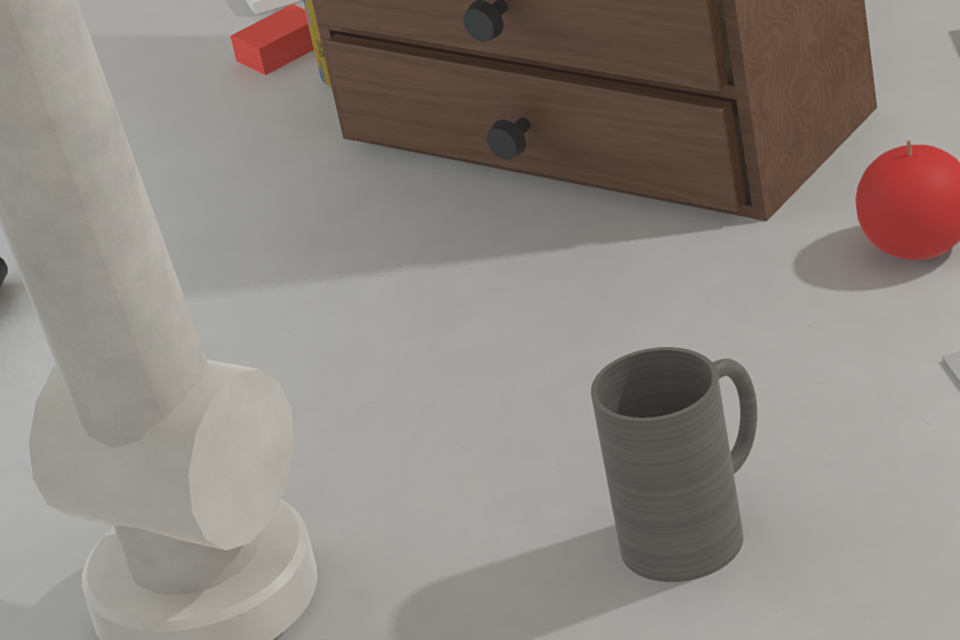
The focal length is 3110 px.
Prompt: From the camera, how far is the mug at x=673, y=459?
(a) 285 cm
(b) 169 cm
(c) 100 cm
(d) 59 cm
Response: (b) 169 cm

Prompt: the depth at the spot at x=5, y=74?
(a) 229 cm
(b) 103 cm
(c) 154 cm
(d) 343 cm
Response: (c) 154 cm

Prompt: I want to know how far the block at x=273, y=40 is from the camera.
(a) 232 cm
(b) 472 cm
Response: (a) 232 cm

Prompt: Please give distance of the block at x=273, y=40 from the mug at x=673, y=459.
(a) 40 cm
(b) 260 cm
(c) 139 cm
(d) 74 cm
Response: (d) 74 cm

Prompt: What distance separates the spot at x=479, y=27 from the camera?
(a) 121 cm
(b) 203 cm
Response: (b) 203 cm

